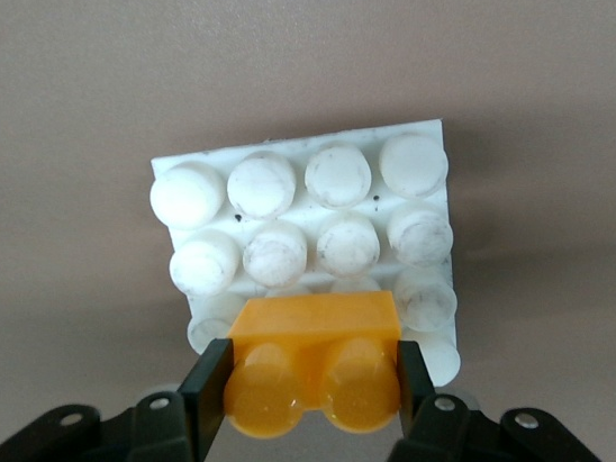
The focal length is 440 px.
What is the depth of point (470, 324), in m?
0.227
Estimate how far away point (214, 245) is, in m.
0.189
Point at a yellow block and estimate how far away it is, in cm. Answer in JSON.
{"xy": [309, 352], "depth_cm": 15.5}
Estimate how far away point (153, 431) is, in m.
0.100
